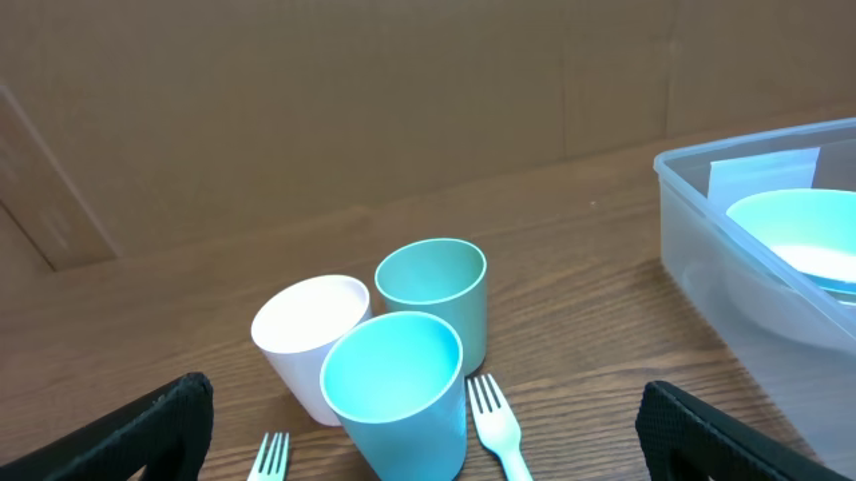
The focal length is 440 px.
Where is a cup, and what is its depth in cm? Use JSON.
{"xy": [308, 315], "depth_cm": 30.2}
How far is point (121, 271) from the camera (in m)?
0.581
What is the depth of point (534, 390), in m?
0.293
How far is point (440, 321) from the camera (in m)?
0.242
